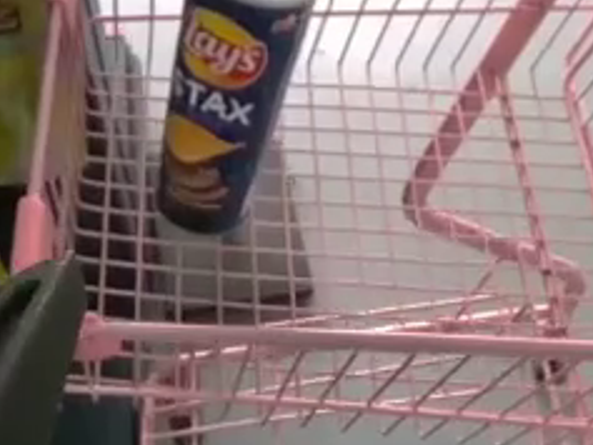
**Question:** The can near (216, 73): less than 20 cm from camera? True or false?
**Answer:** false

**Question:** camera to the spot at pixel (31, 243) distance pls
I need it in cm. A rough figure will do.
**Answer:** 40 cm

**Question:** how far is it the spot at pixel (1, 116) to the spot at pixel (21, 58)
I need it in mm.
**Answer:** 46 mm

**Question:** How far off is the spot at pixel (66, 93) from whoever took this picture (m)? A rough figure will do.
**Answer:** 0.51 m

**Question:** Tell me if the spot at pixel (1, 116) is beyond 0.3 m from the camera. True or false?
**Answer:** true

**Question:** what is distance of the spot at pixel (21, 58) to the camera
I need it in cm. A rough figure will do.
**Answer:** 63 cm

